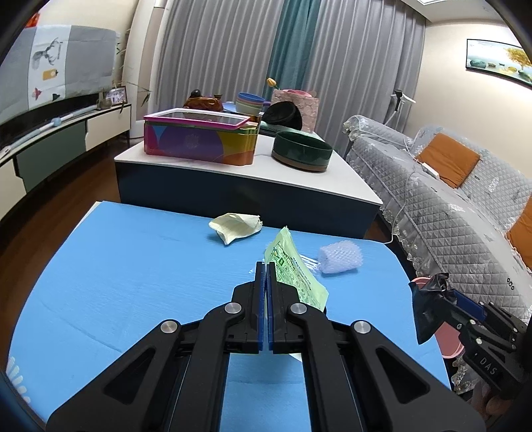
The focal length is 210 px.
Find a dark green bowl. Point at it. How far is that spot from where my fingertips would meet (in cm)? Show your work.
Where the fingertips would meet: at (266, 270), depth ≈ 13.1 cm
Dark green bowl: at (298, 150), depth ≈ 42.0 cm
Ahead = object depth - fingertip depth = 42.0 - 13.1 = 28.9 cm
Right of the fingertips ≈ 6.9 cm
Down from the fingertips ≈ -17.6 cm
Total distance = sqrt(ahead^2 + right^2 + down^2) = sqrt(28.9^2 + 6.9^2 + (-17.6)^2) = 34.5 cm
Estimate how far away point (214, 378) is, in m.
0.043
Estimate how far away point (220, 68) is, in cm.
166.4
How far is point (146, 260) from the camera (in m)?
0.283
